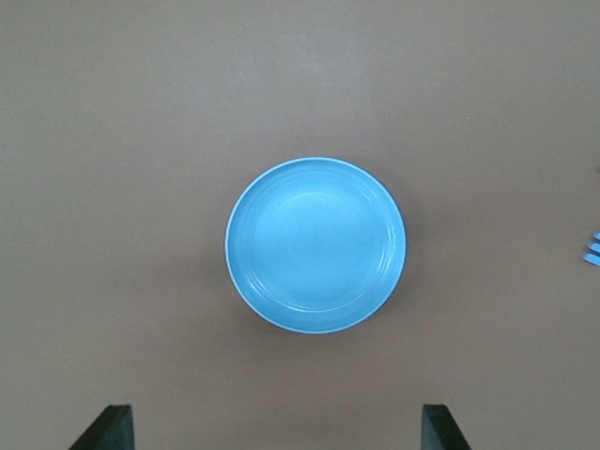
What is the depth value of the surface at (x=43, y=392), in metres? Roughly 0.585 metres.
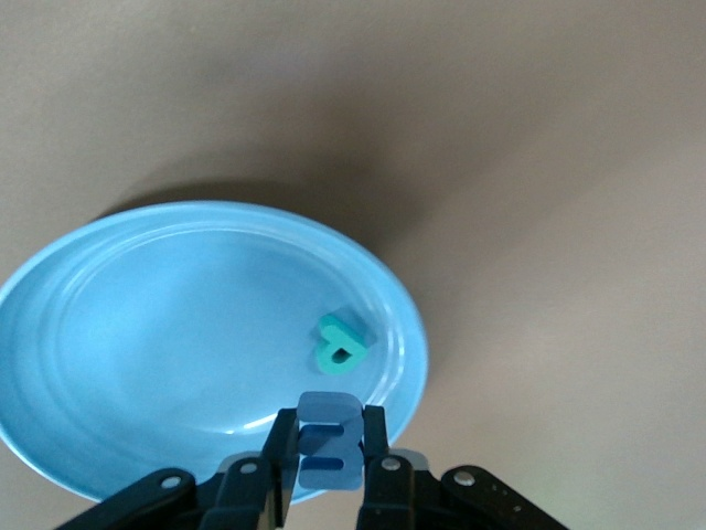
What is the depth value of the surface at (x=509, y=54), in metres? Roughly 0.172 metres.
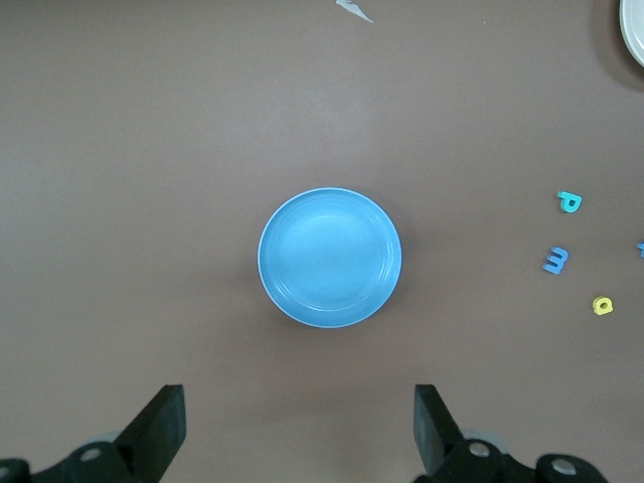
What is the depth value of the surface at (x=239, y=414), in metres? Roughly 0.598 metres.
